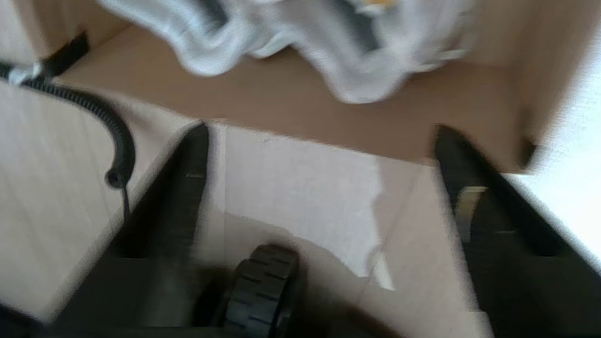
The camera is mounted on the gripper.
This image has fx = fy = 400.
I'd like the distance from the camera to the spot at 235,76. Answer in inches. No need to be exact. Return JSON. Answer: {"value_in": 11}
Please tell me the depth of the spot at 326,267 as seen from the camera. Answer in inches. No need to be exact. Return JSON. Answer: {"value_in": 21}
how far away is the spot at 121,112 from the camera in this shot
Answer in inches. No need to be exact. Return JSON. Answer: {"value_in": 18}
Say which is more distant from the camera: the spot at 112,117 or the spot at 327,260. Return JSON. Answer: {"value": "spot at 327,260"}
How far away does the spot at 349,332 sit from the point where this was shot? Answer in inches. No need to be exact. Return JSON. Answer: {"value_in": 23}
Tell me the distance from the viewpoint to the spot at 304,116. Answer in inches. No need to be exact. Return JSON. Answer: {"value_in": 10}
